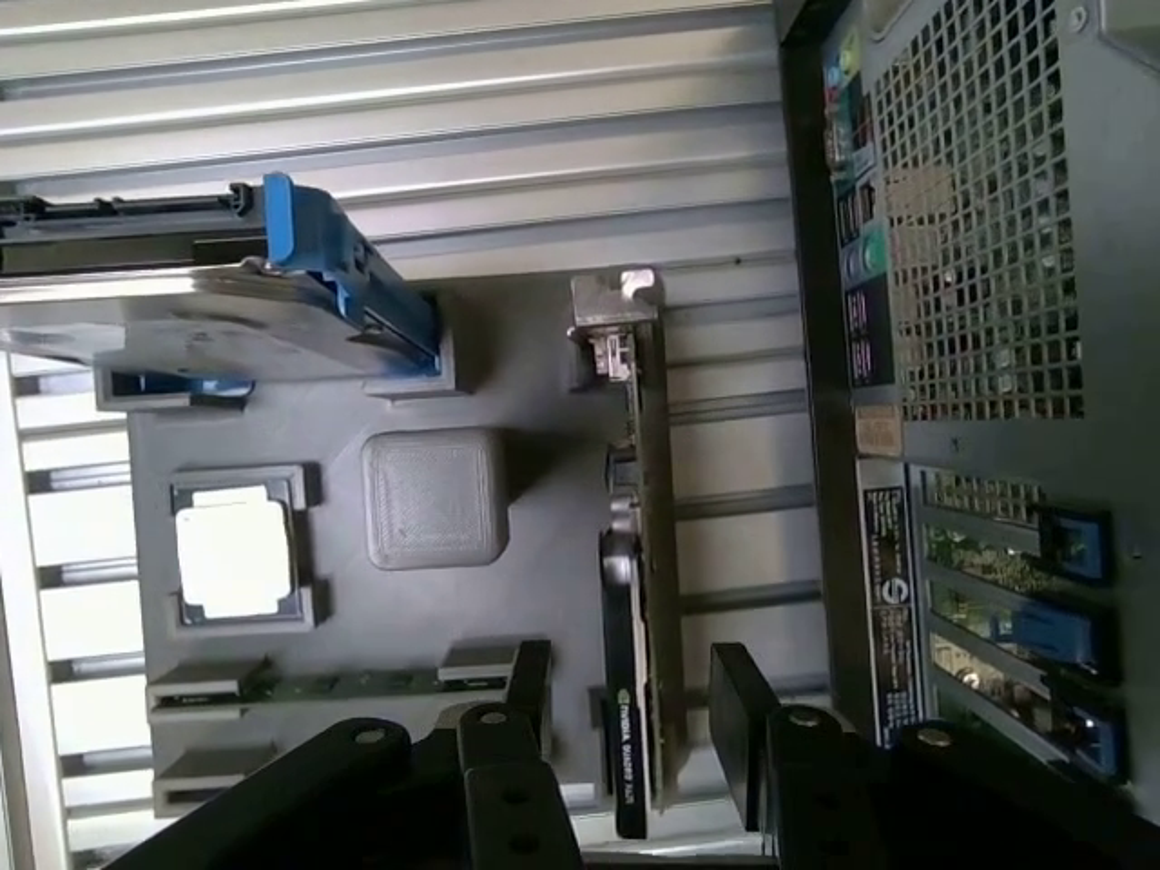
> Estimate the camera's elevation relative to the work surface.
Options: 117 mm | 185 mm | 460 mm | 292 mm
292 mm
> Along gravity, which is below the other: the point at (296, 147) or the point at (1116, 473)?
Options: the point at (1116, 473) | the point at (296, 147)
the point at (296, 147)
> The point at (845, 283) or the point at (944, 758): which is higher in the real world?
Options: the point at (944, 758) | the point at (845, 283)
the point at (944, 758)
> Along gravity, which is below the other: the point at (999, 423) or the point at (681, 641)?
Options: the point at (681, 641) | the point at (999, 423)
the point at (681, 641)
